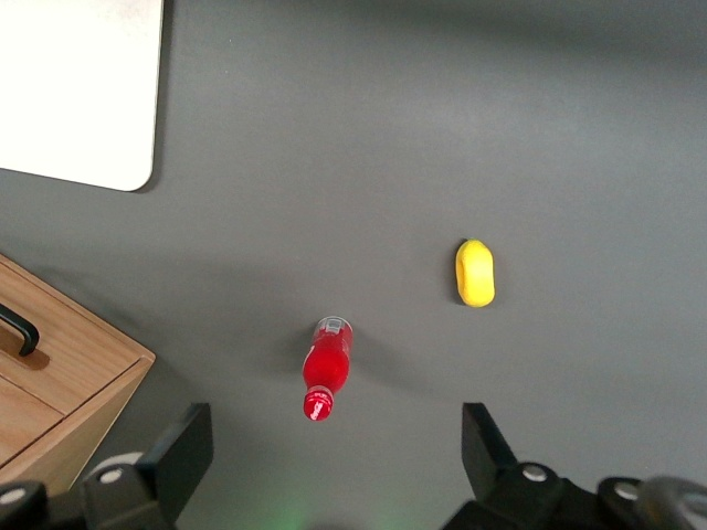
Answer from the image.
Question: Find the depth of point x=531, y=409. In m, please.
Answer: 0.613 m

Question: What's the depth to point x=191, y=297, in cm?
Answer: 58.0 cm

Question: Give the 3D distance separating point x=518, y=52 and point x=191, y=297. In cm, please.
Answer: 52.1 cm

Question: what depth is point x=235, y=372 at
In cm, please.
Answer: 60.5 cm

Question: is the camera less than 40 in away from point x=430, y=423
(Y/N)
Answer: Y

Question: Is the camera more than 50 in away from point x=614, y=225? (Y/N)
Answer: N

